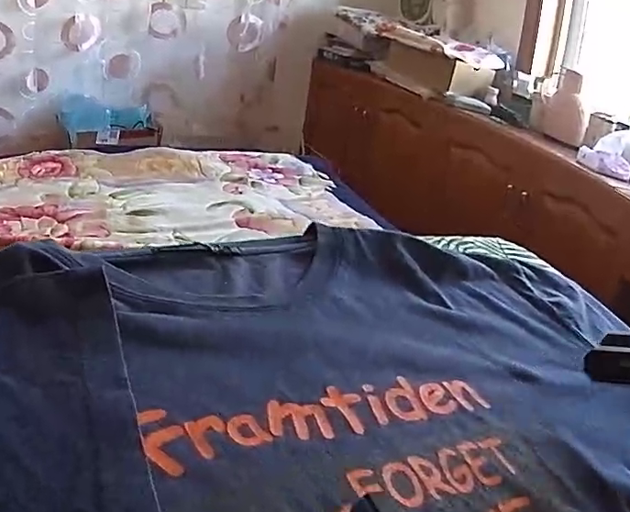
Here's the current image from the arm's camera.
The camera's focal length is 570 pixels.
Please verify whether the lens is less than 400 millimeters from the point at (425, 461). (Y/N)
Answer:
Y.
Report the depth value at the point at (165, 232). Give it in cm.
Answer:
Around 101.4 centimeters.
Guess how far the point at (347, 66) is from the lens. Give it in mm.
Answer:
It's 2096 millimeters away.
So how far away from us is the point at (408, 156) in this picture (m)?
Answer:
Estimated at 1.844 meters.
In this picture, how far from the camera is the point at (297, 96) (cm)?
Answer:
222.0 centimeters or so.
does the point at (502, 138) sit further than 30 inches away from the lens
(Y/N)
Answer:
Y.
